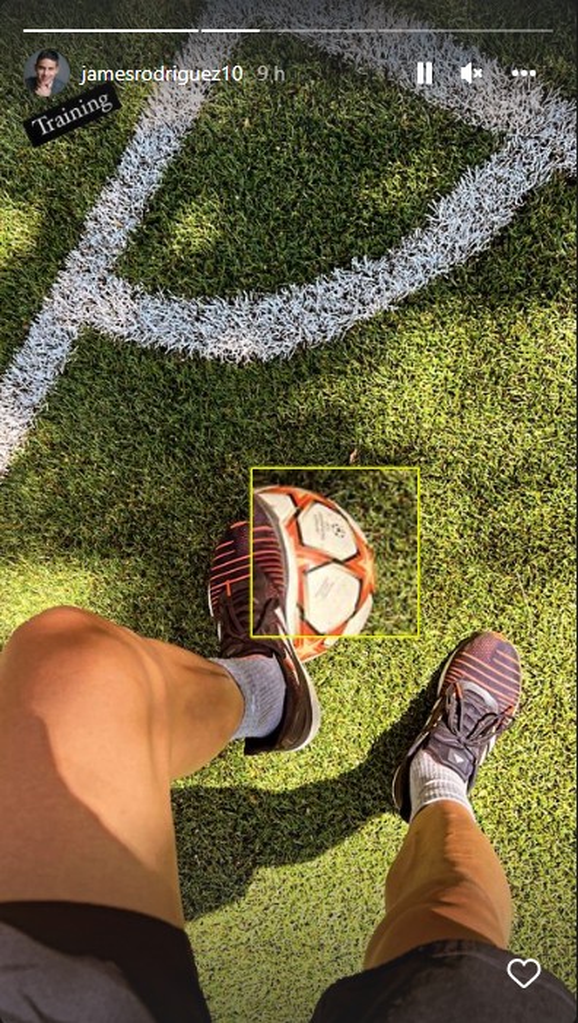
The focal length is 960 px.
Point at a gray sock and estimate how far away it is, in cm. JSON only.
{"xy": [257, 693], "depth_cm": 120.6}
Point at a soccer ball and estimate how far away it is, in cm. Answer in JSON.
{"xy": [320, 567], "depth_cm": 118.4}
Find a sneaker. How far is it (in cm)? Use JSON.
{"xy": [261, 626], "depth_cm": 121.9}
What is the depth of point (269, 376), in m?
1.204
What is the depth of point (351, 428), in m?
1.203
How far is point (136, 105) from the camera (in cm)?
117.7
